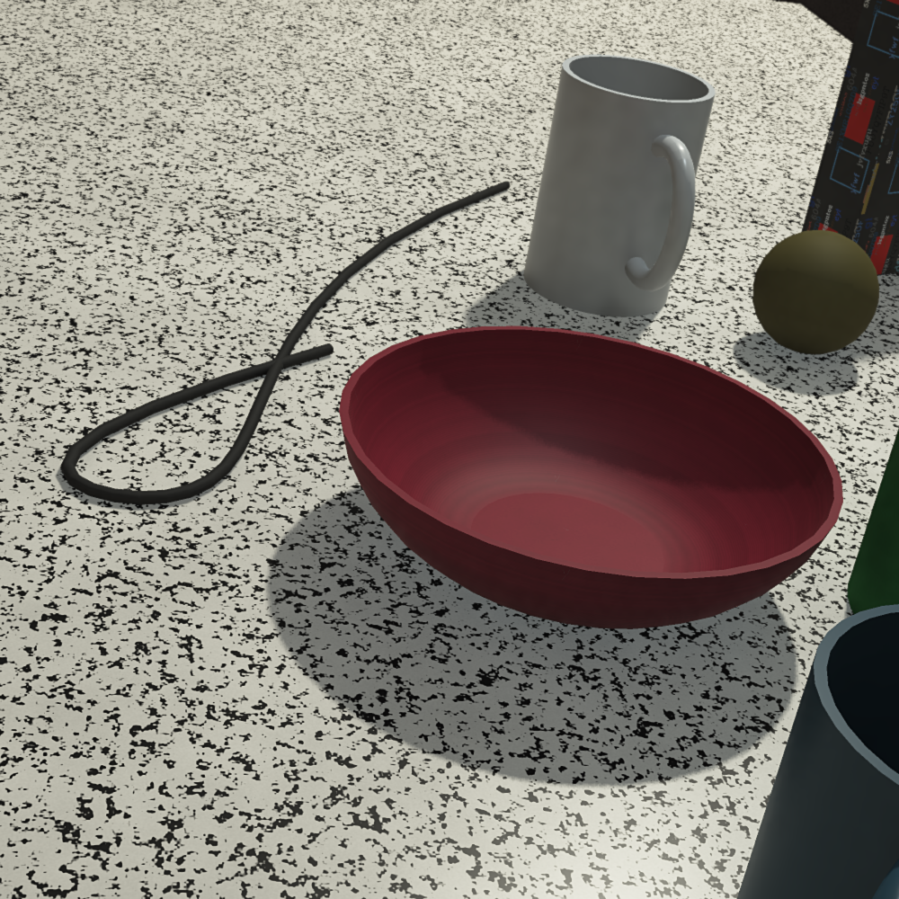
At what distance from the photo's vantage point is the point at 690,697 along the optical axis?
1.578 feet

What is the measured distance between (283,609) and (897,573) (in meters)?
0.199

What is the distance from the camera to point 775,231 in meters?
0.875

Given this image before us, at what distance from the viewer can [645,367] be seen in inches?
23.25

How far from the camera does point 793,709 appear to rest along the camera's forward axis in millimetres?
483

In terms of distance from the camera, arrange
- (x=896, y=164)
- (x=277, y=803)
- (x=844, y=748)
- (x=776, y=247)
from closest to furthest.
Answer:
1. (x=844, y=748)
2. (x=277, y=803)
3. (x=776, y=247)
4. (x=896, y=164)

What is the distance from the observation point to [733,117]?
107.1 centimetres

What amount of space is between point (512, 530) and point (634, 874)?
160 millimetres

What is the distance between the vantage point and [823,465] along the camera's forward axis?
20.90 inches

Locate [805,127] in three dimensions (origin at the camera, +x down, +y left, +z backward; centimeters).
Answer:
(-22.1, -24.4, -107.7)

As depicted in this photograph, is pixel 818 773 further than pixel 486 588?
No

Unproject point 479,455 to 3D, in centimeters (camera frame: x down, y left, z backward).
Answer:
(0.2, -1.1, -57.5)

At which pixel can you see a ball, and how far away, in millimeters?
[815, 292], 693 millimeters

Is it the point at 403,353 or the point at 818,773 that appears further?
the point at 403,353

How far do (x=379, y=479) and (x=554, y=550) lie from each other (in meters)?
0.088

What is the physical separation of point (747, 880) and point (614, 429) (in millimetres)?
235

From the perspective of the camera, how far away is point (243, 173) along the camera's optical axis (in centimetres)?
82.9

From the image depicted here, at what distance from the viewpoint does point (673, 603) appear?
1.507 feet
